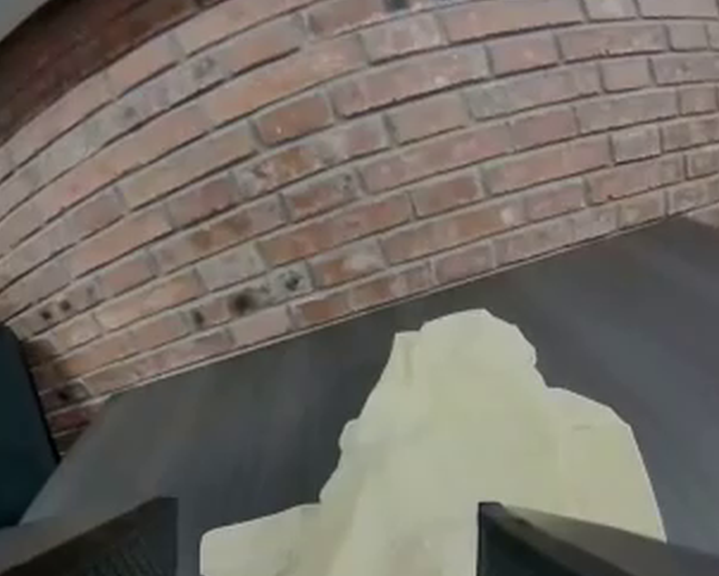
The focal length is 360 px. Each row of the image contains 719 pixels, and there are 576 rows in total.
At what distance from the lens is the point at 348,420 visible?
0.382 meters

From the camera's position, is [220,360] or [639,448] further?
[220,360]

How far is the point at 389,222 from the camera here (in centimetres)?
54.7

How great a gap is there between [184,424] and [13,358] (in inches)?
14.93

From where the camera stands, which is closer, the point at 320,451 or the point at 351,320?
the point at 320,451

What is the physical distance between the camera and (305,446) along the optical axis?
14.29 inches

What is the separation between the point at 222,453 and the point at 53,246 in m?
0.482

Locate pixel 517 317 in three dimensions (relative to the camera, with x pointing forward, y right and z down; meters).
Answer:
(0.455, 0.206, 0.036)

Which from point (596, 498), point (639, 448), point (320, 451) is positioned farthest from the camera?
point (320, 451)

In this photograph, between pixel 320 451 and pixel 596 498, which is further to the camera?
pixel 320 451

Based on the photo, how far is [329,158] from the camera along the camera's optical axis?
0.510 metres

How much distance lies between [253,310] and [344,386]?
229 mm

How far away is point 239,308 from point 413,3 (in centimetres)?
52.8

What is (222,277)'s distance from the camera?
556 mm

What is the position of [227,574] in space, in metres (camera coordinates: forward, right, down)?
(0.230, -0.104, 0.236)

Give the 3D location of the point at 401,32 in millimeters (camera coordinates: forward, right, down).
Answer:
(456, 64, -354)

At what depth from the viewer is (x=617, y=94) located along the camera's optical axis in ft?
1.639

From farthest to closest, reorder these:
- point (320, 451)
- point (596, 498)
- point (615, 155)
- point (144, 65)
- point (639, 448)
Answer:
1. point (615, 155)
2. point (144, 65)
3. point (320, 451)
4. point (639, 448)
5. point (596, 498)

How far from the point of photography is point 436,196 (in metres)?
0.539

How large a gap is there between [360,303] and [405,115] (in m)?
0.293

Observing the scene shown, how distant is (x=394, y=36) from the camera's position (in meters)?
0.458

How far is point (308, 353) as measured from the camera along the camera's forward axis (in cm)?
53.5

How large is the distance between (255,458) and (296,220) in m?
0.340
